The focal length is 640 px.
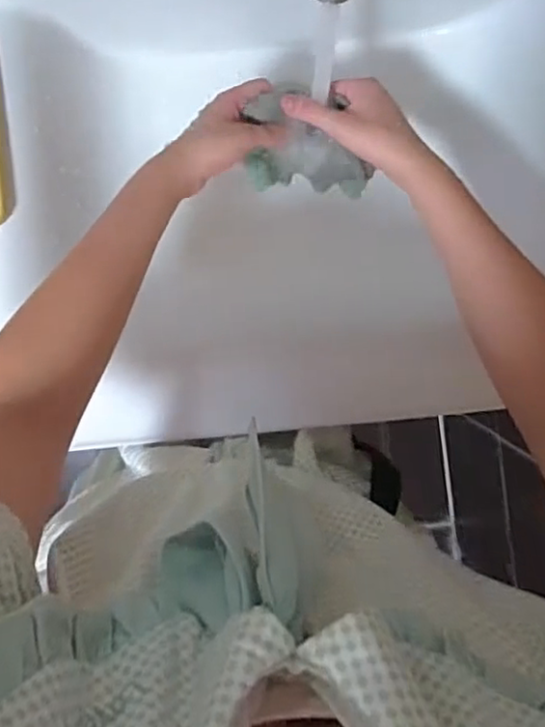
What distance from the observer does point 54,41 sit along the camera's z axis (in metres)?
0.510

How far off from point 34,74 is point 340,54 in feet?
1.048

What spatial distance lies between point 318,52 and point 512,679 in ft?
1.282

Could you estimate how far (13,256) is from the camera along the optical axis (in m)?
0.503

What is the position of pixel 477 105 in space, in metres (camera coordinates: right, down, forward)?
(0.203, -0.264, 0.603)

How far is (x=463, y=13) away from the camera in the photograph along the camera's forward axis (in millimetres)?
560

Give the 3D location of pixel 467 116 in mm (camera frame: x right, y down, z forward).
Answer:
(195, -258, 614)

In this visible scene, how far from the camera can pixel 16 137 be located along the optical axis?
0.484 meters

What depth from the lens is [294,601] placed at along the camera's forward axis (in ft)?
0.929

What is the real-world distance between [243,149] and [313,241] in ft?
0.524

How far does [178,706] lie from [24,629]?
6.2 centimetres

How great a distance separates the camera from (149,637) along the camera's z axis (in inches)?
11.09

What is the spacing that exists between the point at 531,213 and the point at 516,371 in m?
0.261

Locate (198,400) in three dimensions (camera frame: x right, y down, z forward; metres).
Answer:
(-0.063, 0.017, 0.535)

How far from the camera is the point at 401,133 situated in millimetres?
461

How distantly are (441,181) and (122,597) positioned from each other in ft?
1.093

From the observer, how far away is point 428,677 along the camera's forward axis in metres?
0.281

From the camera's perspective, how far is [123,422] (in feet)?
1.674
